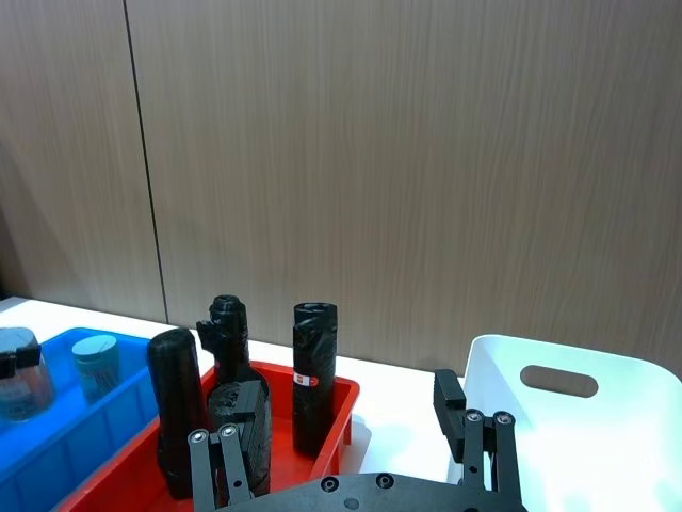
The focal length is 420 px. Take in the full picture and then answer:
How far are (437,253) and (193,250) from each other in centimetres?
38.8

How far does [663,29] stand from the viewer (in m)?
0.424

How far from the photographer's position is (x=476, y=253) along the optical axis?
0.548 metres

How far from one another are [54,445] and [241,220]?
0.364 m

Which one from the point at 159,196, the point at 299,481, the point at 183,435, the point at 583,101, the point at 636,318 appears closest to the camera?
the point at 183,435

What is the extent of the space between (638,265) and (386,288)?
0.310m

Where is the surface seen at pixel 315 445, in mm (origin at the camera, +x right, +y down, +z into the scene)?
(-25, 200, 444)

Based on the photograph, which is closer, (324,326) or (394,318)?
(324,326)

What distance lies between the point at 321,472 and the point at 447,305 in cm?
30.5

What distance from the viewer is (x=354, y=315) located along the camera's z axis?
0.630 metres

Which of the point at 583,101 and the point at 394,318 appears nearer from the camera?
the point at 583,101

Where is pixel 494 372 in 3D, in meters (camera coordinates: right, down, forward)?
(0.182, 0.136, 0.489)

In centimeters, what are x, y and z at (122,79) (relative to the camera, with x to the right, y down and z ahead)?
(-32.5, -26.5, 62.3)

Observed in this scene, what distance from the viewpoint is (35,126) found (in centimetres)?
69.3

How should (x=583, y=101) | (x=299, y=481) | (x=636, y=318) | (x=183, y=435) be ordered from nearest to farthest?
(x=183, y=435)
(x=299, y=481)
(x=583, y=101)
(x=636, y=318)

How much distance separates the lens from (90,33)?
61.2cm

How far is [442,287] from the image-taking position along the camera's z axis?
577 mm

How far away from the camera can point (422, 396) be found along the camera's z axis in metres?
0.563

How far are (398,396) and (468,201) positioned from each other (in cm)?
27.3

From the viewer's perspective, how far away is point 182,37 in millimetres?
580

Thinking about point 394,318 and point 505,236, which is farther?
point 394,318

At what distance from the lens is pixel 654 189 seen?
1.529 ft

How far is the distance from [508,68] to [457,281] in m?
0.266
